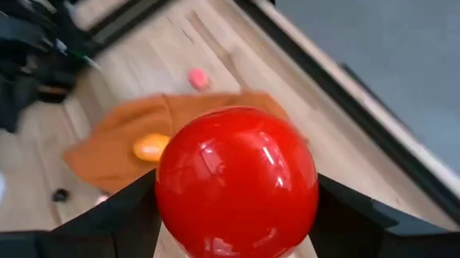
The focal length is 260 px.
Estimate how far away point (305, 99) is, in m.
0.415
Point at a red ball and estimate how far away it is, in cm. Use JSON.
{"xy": [237, 184], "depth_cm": 7.5}
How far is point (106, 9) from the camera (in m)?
0.601
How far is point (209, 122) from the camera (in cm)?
8.2
